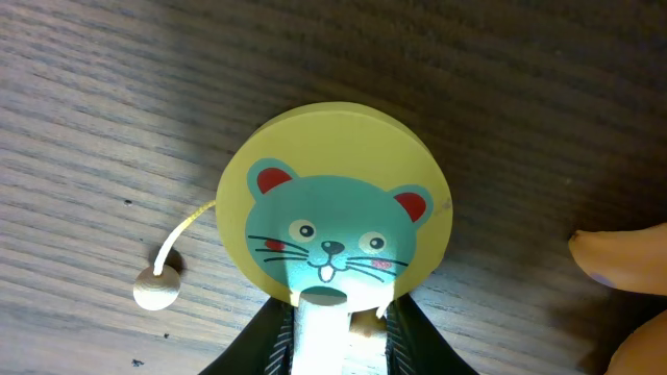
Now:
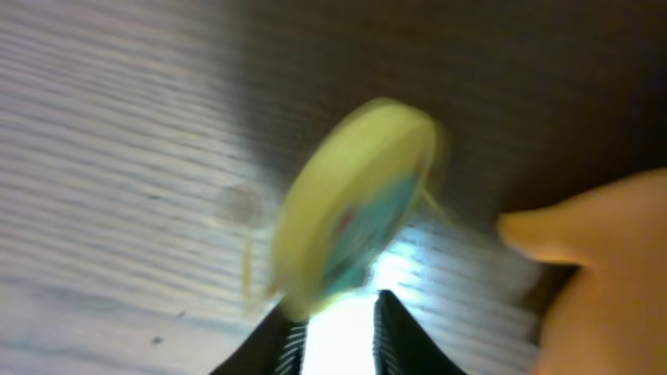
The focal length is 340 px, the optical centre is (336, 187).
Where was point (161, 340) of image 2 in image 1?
[141, 362]
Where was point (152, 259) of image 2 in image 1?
[128, 274]
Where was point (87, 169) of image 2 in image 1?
[37, 164]
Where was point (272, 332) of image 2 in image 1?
on the gripper
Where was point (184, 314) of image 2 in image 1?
[169, 335]
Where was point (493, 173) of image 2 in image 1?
[567, 178]
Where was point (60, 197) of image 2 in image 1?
[5, 199]
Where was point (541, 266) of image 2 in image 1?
[607, 288]
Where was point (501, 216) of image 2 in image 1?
[570, 231]
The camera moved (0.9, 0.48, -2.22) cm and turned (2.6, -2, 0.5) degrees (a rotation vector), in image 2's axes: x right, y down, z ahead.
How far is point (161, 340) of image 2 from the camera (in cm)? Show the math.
Match in image 1: (141, 362)
Lens distortion: small
With the camera's turn undone = (141, 362) rotated by (-2.6, 2, -0.5) degrees = (154, 380)
Parallax in y = 380 - 340 = 40 px
Pixels from centre = 380 - 187 = 193 px
Depth = (focal length * move down - pixels from centre * move ahead) / parallax = (340 * 0.48 - 193 * (-2.22)) / 40 = (163.2 - (-428.46)) / 40 = 591.66 / 40 = 14.8 cm
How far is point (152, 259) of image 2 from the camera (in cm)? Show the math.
Match in image 1: (128, 274)
Lens distortion: small
With the camera's turn undone = (128, 274) rotated by (-2.6, 2, -0.5) degrees = (142, 290)
Parallax in y = 290 - 259 = 31 px
Pixels from centre = 290 - 187 = 103 px
Depth = (focal length * move down - pixels from centre * move ahead) / parallax = (340 * 0.48 - 103 * (-2.22)) / 31 = (163.2 - (-228.66)) / 31 = 391.86 / 31 = 12.6 cm
